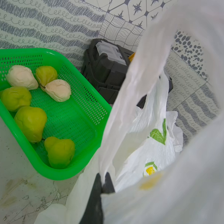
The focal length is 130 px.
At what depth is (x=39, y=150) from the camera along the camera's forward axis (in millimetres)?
318

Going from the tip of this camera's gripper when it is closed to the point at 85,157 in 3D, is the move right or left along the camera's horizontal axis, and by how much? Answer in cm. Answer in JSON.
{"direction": "left", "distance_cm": 5.3}

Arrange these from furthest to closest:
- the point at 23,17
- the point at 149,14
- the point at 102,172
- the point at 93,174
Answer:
the point at 149,14 → the point at 23,17 → the point at 93,174 → the point at 102,172

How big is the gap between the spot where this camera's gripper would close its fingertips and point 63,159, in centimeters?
22.5

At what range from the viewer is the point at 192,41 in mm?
637

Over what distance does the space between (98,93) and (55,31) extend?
25.8 centimetres

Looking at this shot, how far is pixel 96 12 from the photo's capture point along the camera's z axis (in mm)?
453

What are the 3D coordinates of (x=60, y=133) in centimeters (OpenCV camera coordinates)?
(-15.8, 6.1, 37.4)

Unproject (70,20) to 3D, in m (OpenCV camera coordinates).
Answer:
(-0.147, -0.301, 0.425)

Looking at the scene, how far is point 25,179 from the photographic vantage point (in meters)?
0.275

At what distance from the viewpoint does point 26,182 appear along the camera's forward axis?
27.4 centimetres

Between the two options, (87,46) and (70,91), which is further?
(87,46)

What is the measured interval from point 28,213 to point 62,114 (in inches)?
9.79

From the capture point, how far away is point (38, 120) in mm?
303

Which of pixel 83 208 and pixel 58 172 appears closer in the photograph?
pixel 83 208

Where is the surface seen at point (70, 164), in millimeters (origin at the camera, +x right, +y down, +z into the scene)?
(-103, 123, 311)

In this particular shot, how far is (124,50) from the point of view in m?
0.542

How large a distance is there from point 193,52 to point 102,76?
0.502m

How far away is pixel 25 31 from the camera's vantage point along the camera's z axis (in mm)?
378

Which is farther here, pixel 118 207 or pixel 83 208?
pixel 83 208

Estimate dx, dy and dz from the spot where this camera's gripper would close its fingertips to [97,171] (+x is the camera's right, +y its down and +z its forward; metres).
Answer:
(-0.014, 0.032, 0.084)

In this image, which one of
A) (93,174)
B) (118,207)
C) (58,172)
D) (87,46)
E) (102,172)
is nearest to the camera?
(118,207)

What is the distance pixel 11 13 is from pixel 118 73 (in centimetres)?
35.2

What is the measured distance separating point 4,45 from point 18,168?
14.32 inches

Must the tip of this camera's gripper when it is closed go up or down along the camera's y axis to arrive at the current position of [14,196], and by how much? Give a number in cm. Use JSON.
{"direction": "down", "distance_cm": 11.8}

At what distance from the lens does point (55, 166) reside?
285 mm

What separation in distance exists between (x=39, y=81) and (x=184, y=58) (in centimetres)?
69.4
